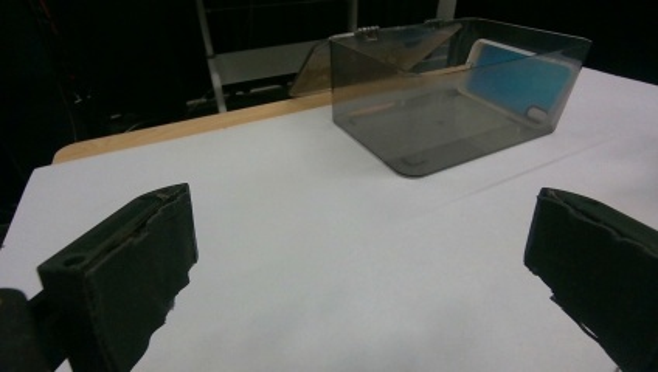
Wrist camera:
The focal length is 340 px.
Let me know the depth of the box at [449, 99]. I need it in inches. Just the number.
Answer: 11.1
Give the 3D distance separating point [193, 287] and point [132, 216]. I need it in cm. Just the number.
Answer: 17.3
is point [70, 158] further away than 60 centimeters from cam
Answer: No.
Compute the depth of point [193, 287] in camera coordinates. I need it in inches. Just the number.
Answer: 8.8
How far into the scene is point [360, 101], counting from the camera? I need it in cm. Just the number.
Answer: 34.7
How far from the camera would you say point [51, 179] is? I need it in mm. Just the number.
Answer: 335
